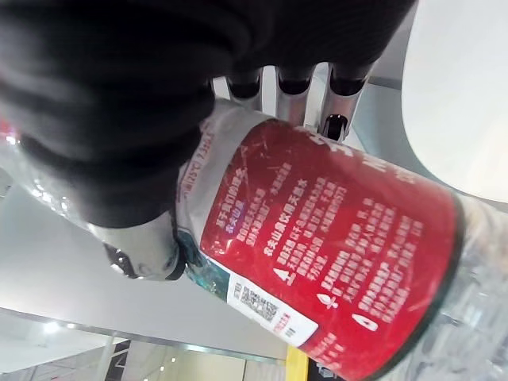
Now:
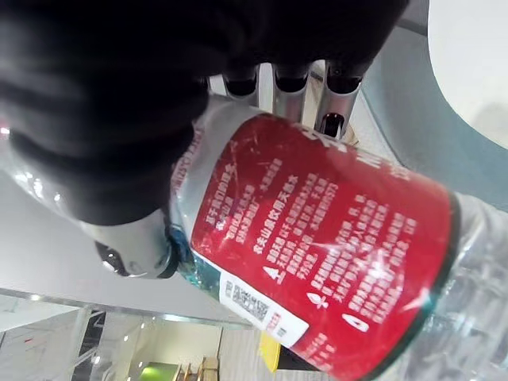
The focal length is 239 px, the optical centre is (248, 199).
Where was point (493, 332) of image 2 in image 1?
moved
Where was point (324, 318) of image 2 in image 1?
moved
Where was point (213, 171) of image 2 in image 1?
moved
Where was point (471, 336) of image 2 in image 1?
moved
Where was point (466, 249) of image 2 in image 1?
moved
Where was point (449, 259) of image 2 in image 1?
moved
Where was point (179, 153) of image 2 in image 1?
on the gripper
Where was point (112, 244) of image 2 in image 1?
on the gripper
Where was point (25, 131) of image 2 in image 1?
on the gripper
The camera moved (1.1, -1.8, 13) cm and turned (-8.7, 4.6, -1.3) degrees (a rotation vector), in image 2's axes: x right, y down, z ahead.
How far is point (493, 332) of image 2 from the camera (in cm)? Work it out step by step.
Match in image 1: it moved, so can't triangulate
Depth ~ 6.6 cm
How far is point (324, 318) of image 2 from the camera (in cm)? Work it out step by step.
Match in image 1: it moved, so can't triangulate
Depth ~ 7.4 cm
